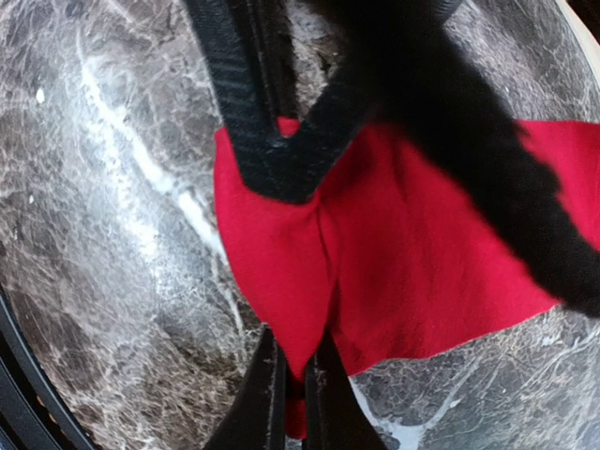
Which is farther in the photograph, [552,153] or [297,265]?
[552,153]

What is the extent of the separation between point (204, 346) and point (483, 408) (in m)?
0.122

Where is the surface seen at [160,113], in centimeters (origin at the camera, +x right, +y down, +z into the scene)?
(-3.8, -3.2, 8.4)

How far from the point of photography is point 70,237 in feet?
0.270

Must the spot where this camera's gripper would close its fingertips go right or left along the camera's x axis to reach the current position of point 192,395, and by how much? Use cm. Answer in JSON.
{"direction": "left", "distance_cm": 3.3}

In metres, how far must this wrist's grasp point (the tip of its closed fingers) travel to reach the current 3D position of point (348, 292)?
0.021

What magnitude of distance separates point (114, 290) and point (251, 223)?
0.160 ft

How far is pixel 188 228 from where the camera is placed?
0.287 ft

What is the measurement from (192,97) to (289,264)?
0.055m

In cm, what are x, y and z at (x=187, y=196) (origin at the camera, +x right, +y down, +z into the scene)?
(-2.9, -0.8, 8.7)

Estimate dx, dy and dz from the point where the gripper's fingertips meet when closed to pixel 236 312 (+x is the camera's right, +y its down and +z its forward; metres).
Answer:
(-0.017, -0.004, 0.011)

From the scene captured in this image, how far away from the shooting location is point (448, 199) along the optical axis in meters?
0.097

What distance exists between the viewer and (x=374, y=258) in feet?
0.300

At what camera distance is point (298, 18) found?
8.7 cm

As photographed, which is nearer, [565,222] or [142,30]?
[142,30]

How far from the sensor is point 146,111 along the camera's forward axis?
0.273 feet

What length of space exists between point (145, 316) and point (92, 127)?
59 mm

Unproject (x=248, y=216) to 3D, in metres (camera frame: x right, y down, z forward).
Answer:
(-0.010, -0.002, 0.076)

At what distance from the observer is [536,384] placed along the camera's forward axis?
0.115 metres

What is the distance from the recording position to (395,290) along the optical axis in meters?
0.093

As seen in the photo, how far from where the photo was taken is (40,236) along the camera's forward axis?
81 millimetres

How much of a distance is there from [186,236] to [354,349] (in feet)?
0.198

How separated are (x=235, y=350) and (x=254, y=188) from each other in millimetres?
51

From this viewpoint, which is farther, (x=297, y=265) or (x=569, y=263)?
(x=569, y=263)

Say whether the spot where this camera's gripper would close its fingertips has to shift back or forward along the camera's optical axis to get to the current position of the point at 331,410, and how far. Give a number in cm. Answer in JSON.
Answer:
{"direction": "back", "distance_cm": 3.4}
